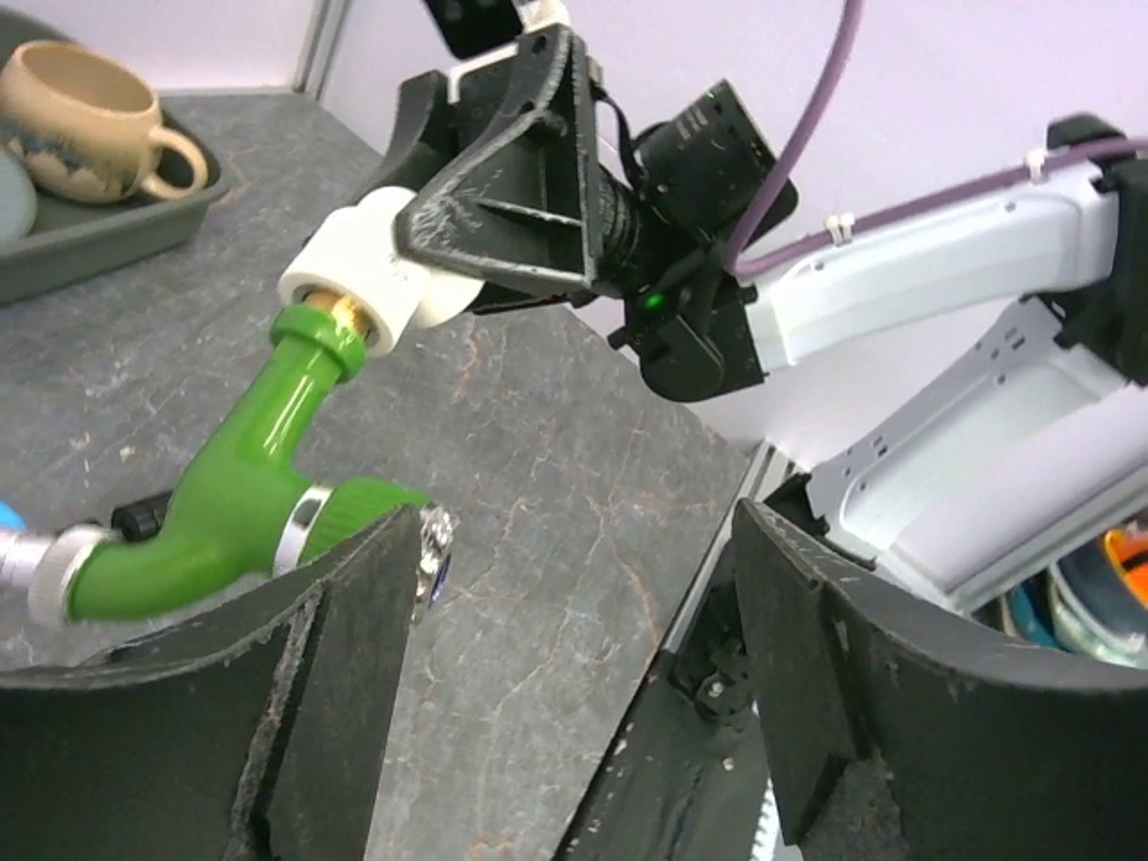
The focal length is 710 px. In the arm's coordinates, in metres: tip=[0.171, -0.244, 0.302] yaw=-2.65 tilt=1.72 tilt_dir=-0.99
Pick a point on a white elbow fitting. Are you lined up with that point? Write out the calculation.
White elbow fitting: at (352, 259)
Where the gripper would land if lowered vertically: below the picture
Gap right in the picture ≈ -0.066 m
Gap up in the picture ≈ 0.084 m
Picture right, in the arm's axes = (cos(yaw), sin(yaw)) = (cos(-2.65), sin(-2.65)) = (-0.882, -0.472)
Picture up, in the arm's axes = (-sin(yaw), cos(yaw)) = (0.472, -0.882)
Move = gap right × picture right + gap up × picture up = -0.066 × (-0.882, -0.472) + 0.084 × (0.472, -0.882) = (0.098, -0.043) m
Target = tip + move = (0.171, -0.244) + (0.098, -0.043) = (0.269, -0.287) m
Distance to move = √(0.098² + (-0.043)²) = 0.107 m
Lined up (within 0.02 m)? 0.107 ≥ 0.02, so no
